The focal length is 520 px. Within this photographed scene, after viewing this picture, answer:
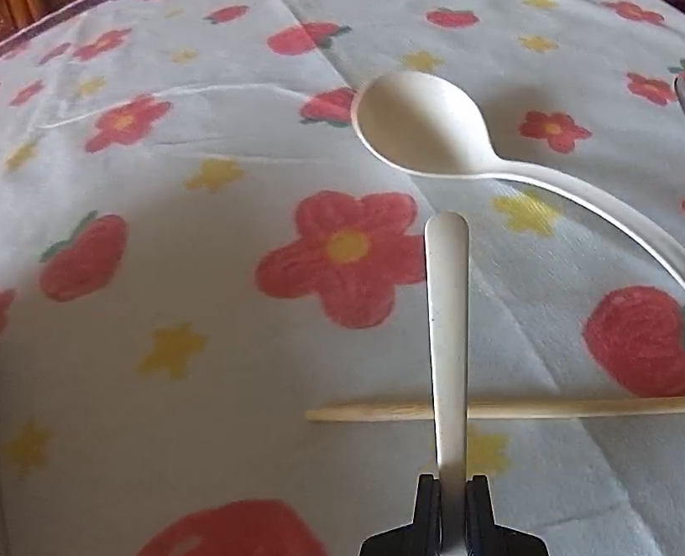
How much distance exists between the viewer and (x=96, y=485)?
15.4 cm

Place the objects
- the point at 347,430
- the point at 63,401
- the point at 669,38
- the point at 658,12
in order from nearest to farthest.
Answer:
the point at 347,430 < the point at 63,401 < the point at 669,38 < the point at 658,12

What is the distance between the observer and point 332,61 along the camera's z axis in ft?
0.968

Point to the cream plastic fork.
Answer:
(447,329)

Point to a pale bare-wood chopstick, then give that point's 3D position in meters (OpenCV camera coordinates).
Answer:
[622,402], at (0.091, 0.039, 0.147)

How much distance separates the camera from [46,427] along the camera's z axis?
170 mm

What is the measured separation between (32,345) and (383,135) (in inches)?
6.87

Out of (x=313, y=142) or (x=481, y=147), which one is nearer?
(x=481, y=147)

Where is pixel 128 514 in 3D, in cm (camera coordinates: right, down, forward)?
(-7.4, 7.2, 14.6)

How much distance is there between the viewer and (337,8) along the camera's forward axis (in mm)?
350

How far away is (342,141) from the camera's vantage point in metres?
0.243

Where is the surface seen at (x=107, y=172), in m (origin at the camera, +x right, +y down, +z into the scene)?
(-0.129, -0.060, 0.257)

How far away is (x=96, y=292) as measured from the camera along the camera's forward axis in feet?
0.674

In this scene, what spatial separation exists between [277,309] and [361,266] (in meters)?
0.035

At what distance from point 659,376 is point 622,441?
3.0 centimetres

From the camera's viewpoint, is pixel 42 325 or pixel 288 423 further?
pixel 42 325

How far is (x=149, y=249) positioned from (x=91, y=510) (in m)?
0.110

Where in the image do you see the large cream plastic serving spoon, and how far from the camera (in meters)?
(420, 127), 0.220 meters

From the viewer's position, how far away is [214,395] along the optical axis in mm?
168

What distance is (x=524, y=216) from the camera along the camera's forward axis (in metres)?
0.201
